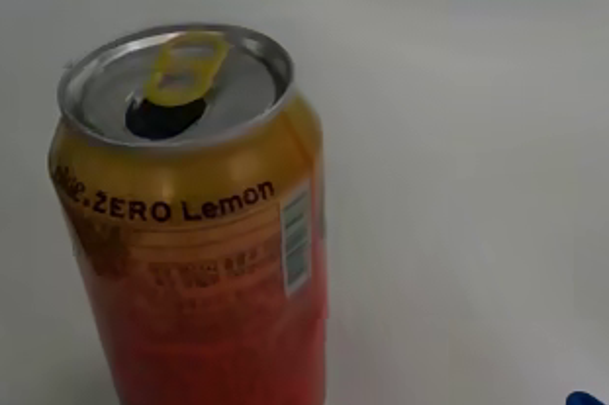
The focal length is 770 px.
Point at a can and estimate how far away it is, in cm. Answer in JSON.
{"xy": [192, 200], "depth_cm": 16.6}
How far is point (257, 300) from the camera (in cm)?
18.6
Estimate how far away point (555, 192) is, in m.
0.342
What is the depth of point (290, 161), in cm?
17.6
